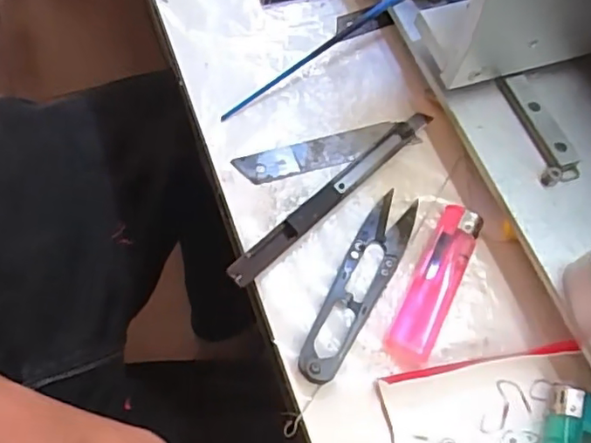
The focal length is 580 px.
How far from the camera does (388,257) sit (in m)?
0.29

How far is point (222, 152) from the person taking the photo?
30.5 centimetres

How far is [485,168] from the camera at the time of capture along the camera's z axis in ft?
0.96

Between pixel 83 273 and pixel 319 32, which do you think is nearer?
pixel 319 32

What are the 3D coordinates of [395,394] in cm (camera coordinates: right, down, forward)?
(4.2, 7.3, 26.1)

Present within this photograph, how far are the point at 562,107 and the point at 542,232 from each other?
7.2 cm

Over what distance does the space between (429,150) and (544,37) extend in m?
0.08

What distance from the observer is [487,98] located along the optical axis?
0.999 ft

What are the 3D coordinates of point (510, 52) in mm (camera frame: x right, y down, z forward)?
(103, -83, 284)

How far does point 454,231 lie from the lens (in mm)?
288

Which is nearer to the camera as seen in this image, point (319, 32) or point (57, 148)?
point (319, 32)

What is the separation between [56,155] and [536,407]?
335 millimetres

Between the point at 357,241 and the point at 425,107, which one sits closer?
the point at 357,241

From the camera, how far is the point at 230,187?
298 millimetres

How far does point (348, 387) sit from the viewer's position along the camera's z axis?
268 millimetres

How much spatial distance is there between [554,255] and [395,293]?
0.07 meters

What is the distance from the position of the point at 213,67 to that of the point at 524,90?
0.17 metres

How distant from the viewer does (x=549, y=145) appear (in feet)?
0.96

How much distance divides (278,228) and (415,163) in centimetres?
8.4

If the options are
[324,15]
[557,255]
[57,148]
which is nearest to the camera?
[557,255]

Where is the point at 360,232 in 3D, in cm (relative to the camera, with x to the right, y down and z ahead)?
(3.1, 0.4, 29.2)

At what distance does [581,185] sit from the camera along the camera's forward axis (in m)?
0.29

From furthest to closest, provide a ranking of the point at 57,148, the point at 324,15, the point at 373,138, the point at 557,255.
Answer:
the point at 57,148
the point at 324,15
the point at 373,138
the point at 557,255
